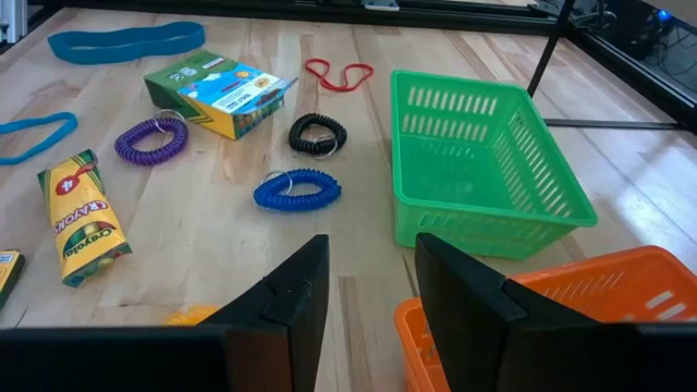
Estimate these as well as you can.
In this shot, the vertical image direction of the crayon box seen at (220,92) with respect to the blue coil seen at (296,190) is up.
Compared with the black coil seen at (317,135), the purple coil seen at (150,139) sits to the left in the photo.
Which way the purple coil seen at (150,139) moves to reach the blue coil seen at (296,190), left or right in the image: right.
Compared with the jaws, the crayon box seen at (220,92) is further to the left in the image.
